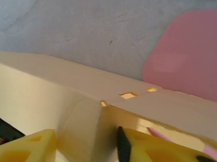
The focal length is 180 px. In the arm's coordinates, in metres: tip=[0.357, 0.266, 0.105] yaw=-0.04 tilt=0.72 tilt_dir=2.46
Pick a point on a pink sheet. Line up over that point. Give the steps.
Pink sheet: pixel (188, 55)
Spot straight below the gripper: (87, 138)
Error right in the picture ≈ 0.035 m
Error up in the picture ≈ 0.043 m
Picture right, in the arm's axes = (cos(yaw), sin(yaw)) = (cos(-0.04), sin(-0.04)) = (0.999, -0.040)
Picture up, in the arm's axes = (-sin(yaw), cos(yaw)) = (0.040, 0.999)
Move = error right × picture right + error up × picture up = 0.035 × (0.999, -0.040) + 0.043 × (0.040, 0.999) = (0.037, 0.042) m
Goal = tip + move = (0.357, 0.266) + (0.037, 0.042) = (0.394, 0.308) m
Distance to move = √(0.037² + 0.042²) = 0.056 m
Lined up already (within 0.02 m)? 0.056 ≥ 0.02, so no
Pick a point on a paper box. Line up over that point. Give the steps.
Paper box: pixel (31, 93)
Spot straight below the gripper: (87, 138)
Error right in the picture ≈ -0.034 m
Error up in the picture ≈ 0.022 m
Picture right, in the arm's axes = (cos(yaw), sin(yaw)) = (cos(-0.04), sin(-0.04)) = (0.999, -0.040)
Picture up, in the arm's axes = (-sin(yaw), cos(yaw)) = (0.040, 0.999)
Move = error right × picture right + error up × picture up = -0.034 × (0.999, -0.040) + 0.022 × (0.040, 0.999) = (-0.033, 0.023) m
Goal = tip + move = (0.357, 0.266) + (-0.033, 0.023) = (0.324, 0.289) m
Distance to move = √((-0.033)² + 0.023²) = 0.040 m
Lined up already (within 0.02 m)? 0.040 ≥ 0.02, so no
